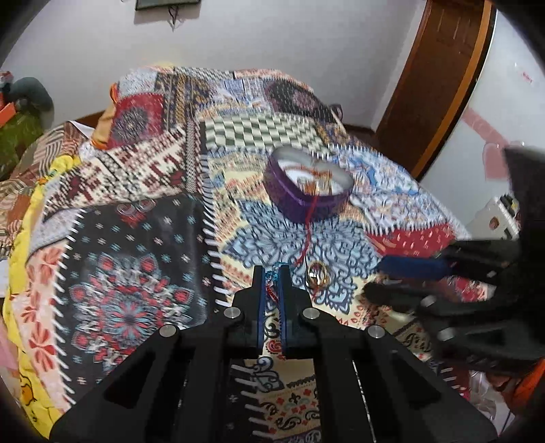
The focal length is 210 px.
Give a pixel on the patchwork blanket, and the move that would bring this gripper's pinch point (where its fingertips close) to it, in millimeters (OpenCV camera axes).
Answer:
(136,239), offset (-116, -18, 19)

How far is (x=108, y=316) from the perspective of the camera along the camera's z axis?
10.4 cm

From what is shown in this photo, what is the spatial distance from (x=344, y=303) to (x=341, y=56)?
1874mm

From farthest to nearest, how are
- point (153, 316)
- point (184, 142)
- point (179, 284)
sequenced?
point (184, 142), point (179, 284), point (153, 316)

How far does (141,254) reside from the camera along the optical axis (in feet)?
0.473

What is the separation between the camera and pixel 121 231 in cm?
14.9

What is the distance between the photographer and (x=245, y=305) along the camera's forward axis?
87mm

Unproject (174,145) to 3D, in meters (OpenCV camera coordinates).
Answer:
(-0.138, -0.103, 0.256)

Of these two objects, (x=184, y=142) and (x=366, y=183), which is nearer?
(x=184, y=142)

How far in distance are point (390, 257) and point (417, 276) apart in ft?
0.094

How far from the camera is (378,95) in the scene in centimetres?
169.5

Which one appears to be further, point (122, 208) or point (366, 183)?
point (366, 183)

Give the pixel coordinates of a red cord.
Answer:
[308,232]

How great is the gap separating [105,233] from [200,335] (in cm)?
14.4

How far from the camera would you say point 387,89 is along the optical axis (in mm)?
1642

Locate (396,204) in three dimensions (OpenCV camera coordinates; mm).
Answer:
(183, -21, 270)

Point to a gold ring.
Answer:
(317, 274)

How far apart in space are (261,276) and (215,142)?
21.7 cm

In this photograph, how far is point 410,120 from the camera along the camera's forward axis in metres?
1.484

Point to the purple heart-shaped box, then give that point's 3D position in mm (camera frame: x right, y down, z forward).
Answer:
[308,201], at (31, -16, 180)

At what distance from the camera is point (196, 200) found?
0.636 ft
